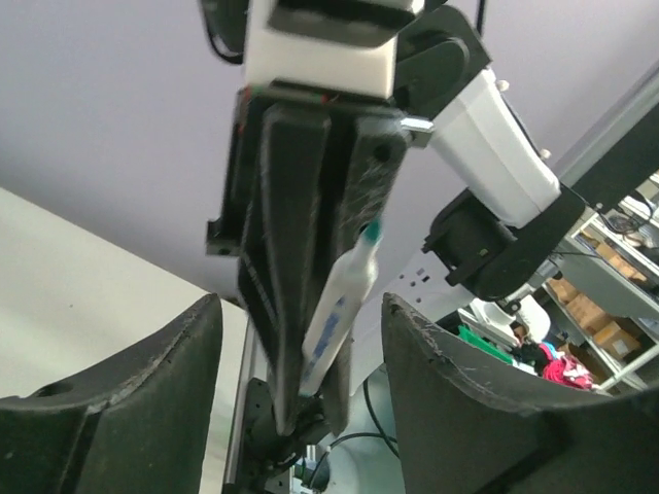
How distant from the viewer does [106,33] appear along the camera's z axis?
596 mm

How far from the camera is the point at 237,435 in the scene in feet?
1.819

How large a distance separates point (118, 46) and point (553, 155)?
27.10 inches

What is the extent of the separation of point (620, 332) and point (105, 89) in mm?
4154

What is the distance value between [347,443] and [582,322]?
12.870 ft

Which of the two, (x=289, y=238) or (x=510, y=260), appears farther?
(x=510, y=260)

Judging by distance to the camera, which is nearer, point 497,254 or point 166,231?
point 497,254

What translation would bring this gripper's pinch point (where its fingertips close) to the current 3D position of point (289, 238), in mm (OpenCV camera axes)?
(-5, -22, 16)

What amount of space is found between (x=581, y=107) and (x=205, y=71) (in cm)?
57.4

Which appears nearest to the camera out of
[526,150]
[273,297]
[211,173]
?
[273,297]

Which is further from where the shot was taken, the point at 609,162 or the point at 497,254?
the point at 609,162

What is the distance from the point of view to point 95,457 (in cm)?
5.7

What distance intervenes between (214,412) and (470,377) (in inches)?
21.74

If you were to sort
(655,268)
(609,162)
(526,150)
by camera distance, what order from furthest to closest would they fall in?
(655,268), (609,162), (526,150)

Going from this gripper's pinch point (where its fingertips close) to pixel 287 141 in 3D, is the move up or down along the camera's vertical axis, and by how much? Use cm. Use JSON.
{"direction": "up", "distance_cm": 5.5}

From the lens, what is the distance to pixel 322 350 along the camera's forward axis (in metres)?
0.159

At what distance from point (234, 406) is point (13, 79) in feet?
1.851

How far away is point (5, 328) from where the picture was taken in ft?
1.556

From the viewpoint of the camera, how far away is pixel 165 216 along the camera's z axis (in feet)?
2.437

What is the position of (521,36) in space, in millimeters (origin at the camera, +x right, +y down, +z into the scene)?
(271, -298, 639)

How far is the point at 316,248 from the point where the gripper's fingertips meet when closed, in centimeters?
3.0

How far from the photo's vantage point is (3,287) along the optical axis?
1.673 feet

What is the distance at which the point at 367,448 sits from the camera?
680 mm

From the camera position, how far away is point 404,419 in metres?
0.114

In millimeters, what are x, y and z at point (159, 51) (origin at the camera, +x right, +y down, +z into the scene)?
(-243, -278, 615)

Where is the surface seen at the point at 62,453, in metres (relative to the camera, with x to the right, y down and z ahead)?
(-0.032, 0.025, 0.051)

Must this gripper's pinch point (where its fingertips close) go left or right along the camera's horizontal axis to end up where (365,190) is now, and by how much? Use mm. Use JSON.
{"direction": "right", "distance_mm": 23}
